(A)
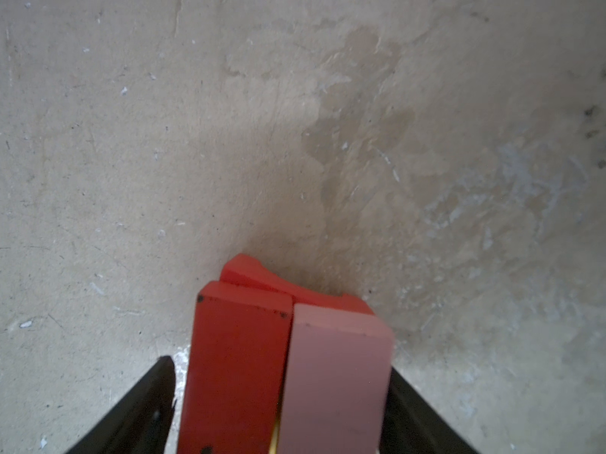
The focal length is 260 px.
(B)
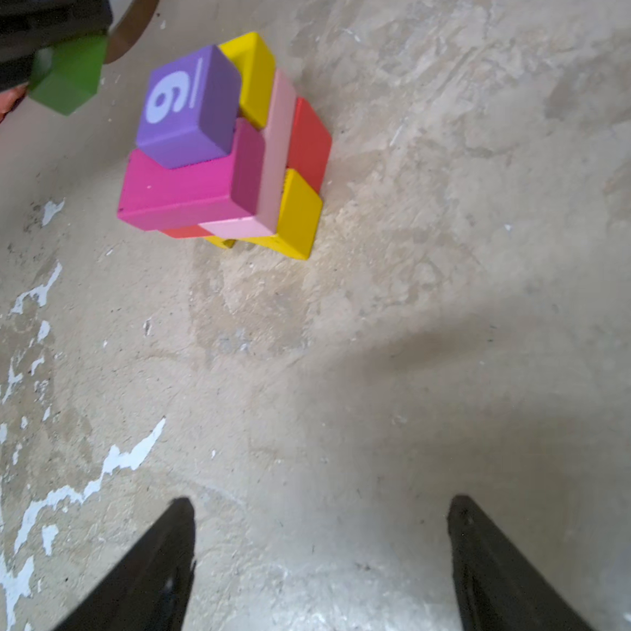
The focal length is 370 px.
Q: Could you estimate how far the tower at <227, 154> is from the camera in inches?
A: around 4.8in
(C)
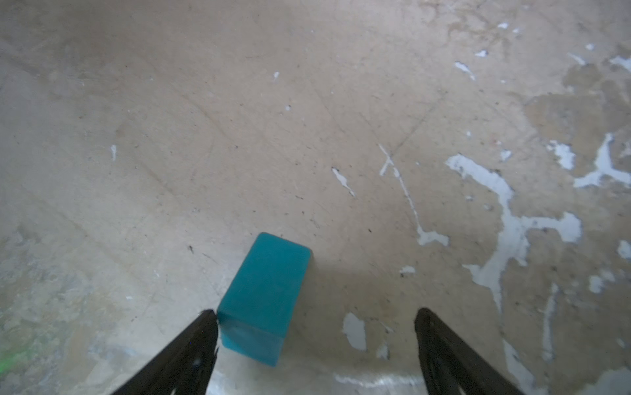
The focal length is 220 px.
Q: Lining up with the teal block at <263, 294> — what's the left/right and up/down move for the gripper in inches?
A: left: 0.8in and up: 0.4in
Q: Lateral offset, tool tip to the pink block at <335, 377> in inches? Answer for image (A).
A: right: 0.8in
